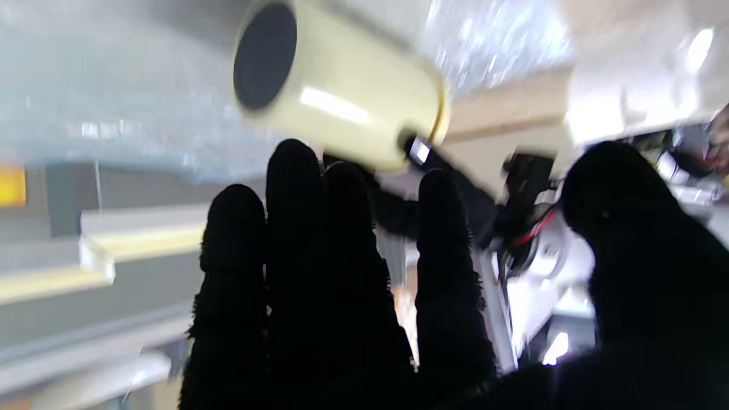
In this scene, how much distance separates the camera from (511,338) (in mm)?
1213

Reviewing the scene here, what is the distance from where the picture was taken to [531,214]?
0.260 metres

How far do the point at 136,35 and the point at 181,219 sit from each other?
15.41 inches

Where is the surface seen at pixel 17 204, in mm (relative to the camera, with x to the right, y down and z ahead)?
(-445, 0, 392)

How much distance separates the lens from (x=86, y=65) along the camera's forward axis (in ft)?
0.700

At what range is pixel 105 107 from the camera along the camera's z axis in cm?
28.2

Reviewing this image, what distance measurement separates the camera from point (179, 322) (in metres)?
0.484

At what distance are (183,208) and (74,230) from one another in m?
0.141

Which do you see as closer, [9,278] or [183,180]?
[9,278]

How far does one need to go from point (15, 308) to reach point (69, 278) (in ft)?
0.189

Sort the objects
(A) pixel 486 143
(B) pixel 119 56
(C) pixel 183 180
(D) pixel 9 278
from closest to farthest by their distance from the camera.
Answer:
(B) pixel 119 56, (D) pixel 9 278, (C) pixel 183 180, (A) pixel 486 143

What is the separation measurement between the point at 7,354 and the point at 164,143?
308 mm

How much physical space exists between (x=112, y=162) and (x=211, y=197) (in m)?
0.152

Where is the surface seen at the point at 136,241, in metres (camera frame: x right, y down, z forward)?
(-0.346, 0.056, 0.470)

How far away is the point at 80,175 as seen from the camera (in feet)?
1.453

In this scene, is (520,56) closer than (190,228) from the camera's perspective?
Yes

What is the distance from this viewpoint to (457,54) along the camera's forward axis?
26.3cm

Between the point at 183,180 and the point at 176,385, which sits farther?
the point at 183,180

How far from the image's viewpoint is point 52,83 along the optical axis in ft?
0.755

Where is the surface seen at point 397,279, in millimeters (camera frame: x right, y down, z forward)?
(95, 207, 858)

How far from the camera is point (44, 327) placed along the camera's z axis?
0.384 metres

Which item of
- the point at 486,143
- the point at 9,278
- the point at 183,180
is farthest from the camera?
the point at 486,143

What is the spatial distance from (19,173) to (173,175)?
0.183 metres
